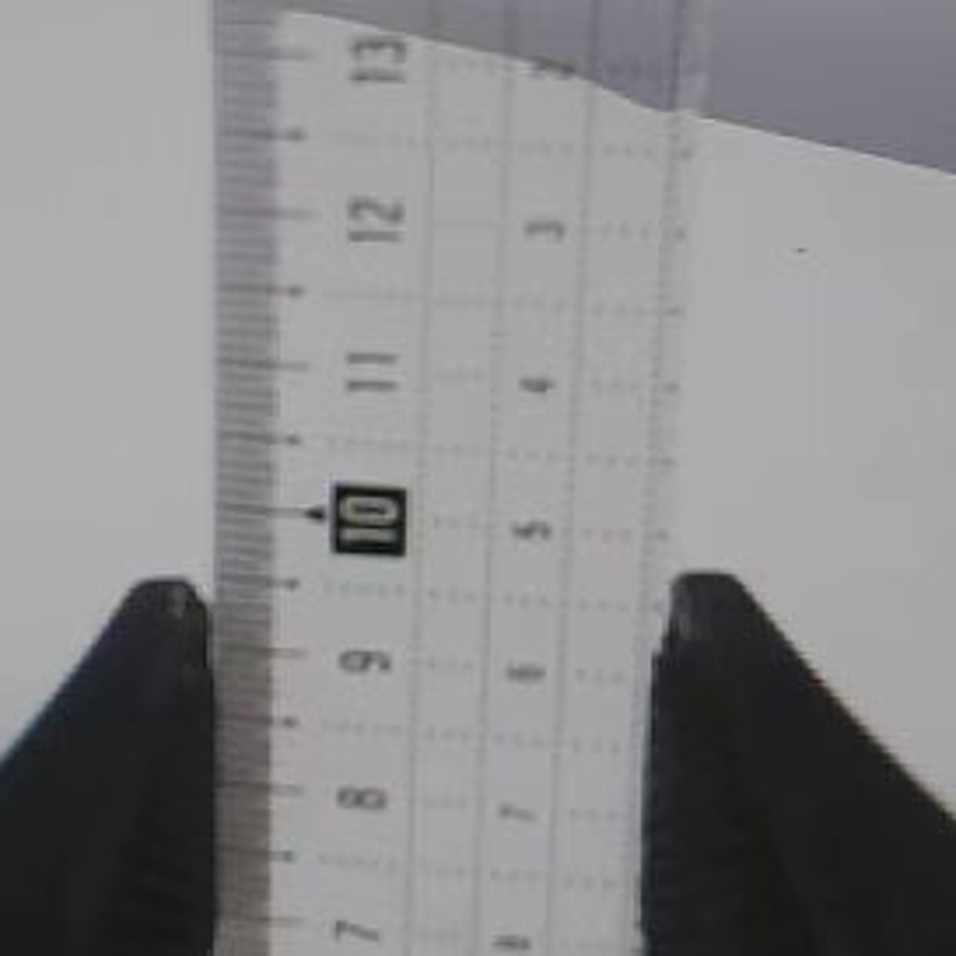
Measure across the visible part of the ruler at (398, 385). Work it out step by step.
Physical size ≈ 2.9 cm
Edges: (220, 385), (675, 386)
Size in the image = √((675 - 220)² + (386 - 385)²) = 455 px
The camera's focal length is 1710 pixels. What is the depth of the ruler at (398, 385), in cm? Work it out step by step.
Distance from the camera = focal length · physical size / size in the image = 1710 · 2.9 / 455 = 10.9 cm
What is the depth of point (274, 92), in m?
0.102
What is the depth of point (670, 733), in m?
0.104
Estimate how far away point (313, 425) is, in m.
0.108
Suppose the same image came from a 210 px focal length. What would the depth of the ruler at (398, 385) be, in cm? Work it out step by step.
Distance from the camera = focal length · physical size / size in the image = 210 · 2.9 / 455 = 1.3 cm
